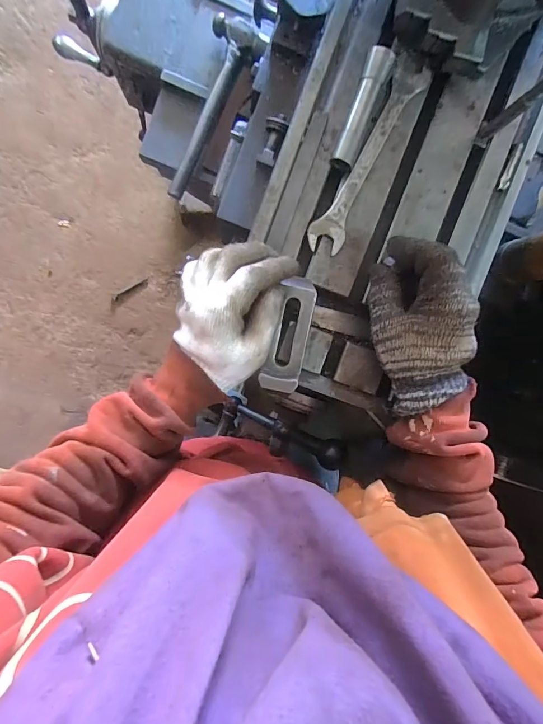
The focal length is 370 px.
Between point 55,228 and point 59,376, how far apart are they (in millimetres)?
469

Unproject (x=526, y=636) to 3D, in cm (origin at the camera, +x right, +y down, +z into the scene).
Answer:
(14.0, 15.1, 20.5)

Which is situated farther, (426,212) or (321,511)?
(426,212)

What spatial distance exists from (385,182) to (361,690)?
0.395m

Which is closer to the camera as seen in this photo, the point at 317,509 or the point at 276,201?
the point at 317,509

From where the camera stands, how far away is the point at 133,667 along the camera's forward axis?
5.38 inches

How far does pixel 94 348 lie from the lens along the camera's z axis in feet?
4.015

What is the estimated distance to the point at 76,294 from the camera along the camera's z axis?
3.936ft

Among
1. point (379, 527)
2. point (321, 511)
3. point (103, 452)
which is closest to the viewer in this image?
point (321, 511)

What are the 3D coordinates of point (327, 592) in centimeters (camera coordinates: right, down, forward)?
(3.3, 13.6, 22.0)

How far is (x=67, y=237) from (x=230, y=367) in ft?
3.635

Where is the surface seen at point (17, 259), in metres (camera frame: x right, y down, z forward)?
(-0.790, -0.318, 1.156)

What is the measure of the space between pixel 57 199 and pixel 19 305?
0.354 metres

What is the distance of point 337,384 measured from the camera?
1.312 feet

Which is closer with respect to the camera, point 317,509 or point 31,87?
point 317,509

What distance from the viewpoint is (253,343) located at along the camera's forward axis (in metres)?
0.337

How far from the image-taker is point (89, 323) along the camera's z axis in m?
1.215

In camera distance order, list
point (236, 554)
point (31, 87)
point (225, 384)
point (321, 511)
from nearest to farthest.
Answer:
point (236, 554)
point (321, 511)
point (225, 384)
point (31, 87)

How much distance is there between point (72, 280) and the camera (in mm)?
1194

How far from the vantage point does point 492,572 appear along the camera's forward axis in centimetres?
29.8

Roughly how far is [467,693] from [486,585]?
0.401 ft

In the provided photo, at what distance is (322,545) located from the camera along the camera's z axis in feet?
0.748

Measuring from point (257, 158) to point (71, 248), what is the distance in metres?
0.971
